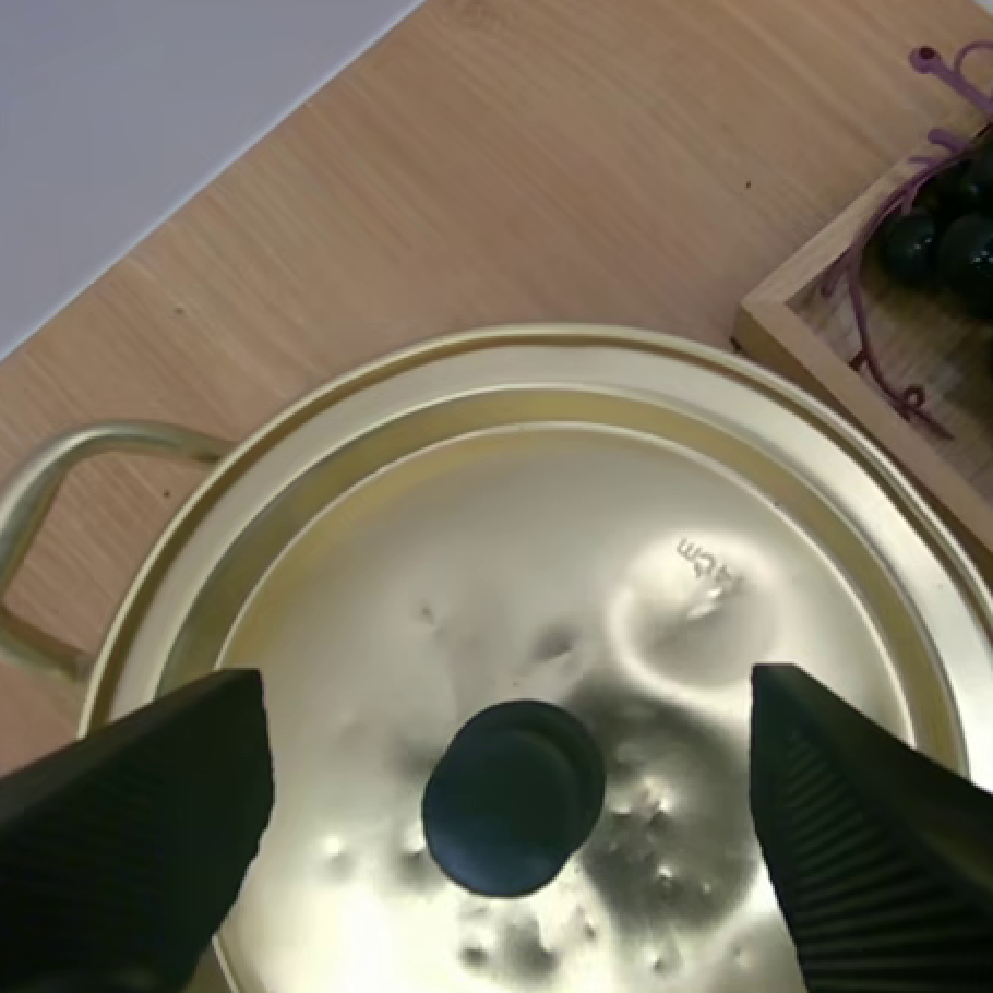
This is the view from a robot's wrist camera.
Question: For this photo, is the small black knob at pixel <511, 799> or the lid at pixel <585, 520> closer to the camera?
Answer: the small black knob

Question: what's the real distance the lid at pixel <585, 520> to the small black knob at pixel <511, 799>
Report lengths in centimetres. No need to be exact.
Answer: 6 cm

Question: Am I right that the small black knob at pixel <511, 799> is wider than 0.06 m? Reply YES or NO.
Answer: NO

